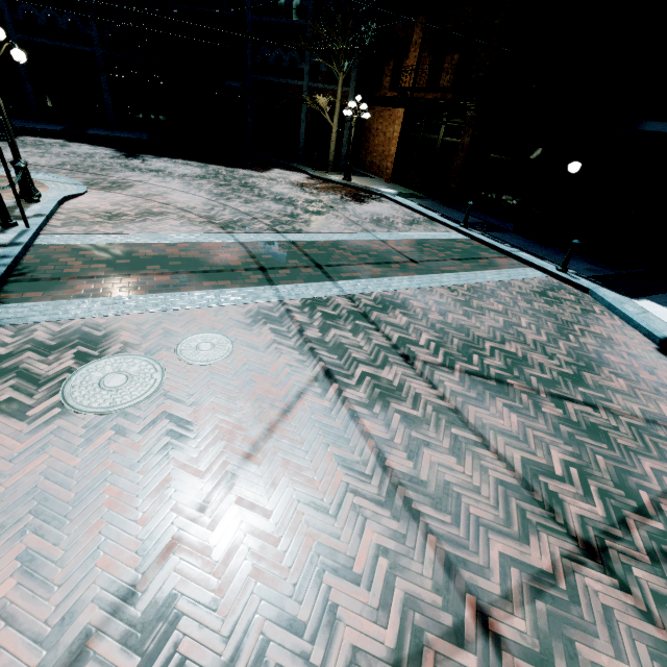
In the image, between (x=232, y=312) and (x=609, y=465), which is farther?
(x=232, y=312)

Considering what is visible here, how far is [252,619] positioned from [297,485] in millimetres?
1026

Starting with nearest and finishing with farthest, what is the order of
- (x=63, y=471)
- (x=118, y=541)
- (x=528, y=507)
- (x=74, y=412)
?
(x=118, y=541) < (x=63, y=471) < (x=528, y=507) < (x=74, y=412)

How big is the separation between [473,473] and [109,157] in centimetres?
1908

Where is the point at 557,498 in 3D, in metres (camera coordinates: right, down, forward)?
(2.26, 1.67, 3.37)

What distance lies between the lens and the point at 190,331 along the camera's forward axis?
193 inches

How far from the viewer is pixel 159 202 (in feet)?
33.5

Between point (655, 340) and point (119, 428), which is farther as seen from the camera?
point (655, 340)

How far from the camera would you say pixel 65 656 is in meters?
2.02

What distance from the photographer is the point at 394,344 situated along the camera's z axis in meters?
5.34

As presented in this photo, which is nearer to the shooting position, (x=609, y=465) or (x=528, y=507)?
(x=528, y=507)

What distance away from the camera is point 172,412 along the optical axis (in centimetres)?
364

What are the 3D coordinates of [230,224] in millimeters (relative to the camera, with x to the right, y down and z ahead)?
(-2862, -3036, 9297)

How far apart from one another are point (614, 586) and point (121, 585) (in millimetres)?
3838

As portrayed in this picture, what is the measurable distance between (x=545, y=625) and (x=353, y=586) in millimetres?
1436

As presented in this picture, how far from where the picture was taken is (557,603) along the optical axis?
259 centimetres

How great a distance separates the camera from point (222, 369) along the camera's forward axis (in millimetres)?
4324

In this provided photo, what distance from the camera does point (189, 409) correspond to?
3711 millimetres

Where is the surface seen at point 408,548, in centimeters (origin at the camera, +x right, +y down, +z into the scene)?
(62, 180, 279)

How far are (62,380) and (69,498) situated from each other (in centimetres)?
162

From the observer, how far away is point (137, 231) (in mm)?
7914

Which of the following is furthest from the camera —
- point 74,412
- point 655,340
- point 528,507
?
point 655,340

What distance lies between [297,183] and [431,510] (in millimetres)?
15655
